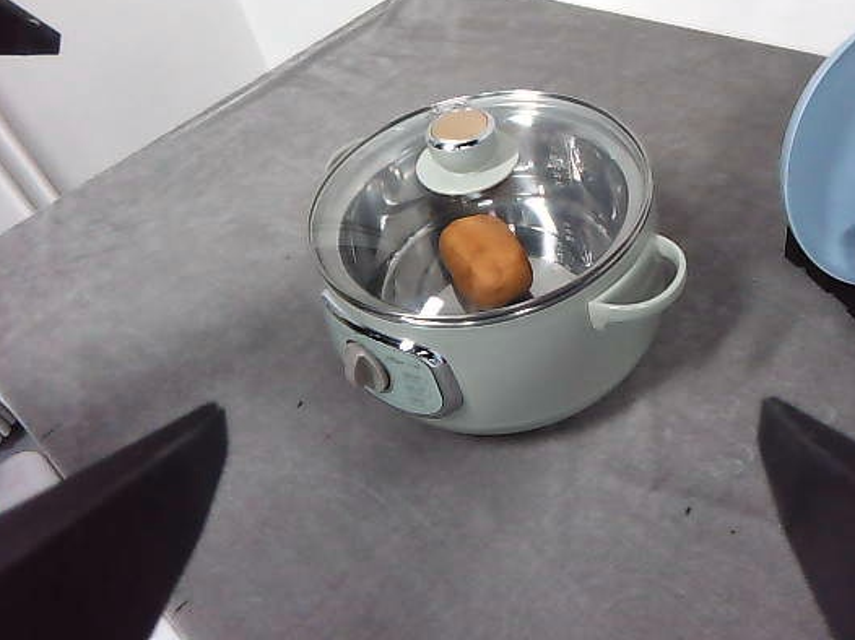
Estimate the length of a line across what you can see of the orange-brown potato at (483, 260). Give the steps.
Real span ≈ 5.5 cm
Edge pixels: (452, 276), (519, 243)
Apparent span = √((519 − 452)² + (276 − 243)²) = 75 px
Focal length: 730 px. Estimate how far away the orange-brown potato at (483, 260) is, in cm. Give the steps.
Distance = focal length × real span / apparent span = 730 × 5.5 / 75 = 53.5 cm
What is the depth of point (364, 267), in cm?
54.7
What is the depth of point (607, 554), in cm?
44.6
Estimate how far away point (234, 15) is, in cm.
163.5
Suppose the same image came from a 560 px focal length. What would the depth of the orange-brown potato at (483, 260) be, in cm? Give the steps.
Distance = focal length × real span / apparent span = 560 × 5.5 / 75 = 41.1 cm
